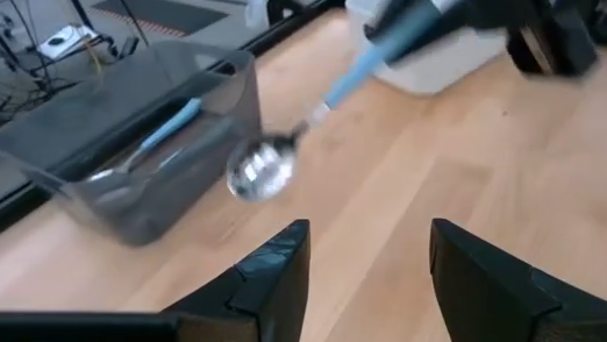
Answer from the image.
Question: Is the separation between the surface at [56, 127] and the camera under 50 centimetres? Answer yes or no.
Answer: Yes

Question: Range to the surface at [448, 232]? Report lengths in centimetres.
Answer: Roughly 9.2 centimetres

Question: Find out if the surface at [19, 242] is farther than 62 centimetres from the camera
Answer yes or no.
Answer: No

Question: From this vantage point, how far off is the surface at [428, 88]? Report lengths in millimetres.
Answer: Roughly 408 millimetres

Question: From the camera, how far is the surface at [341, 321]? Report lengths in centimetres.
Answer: Roughly 24.3 centimetres

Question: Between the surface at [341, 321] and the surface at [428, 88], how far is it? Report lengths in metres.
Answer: Roughly 0.275 metres

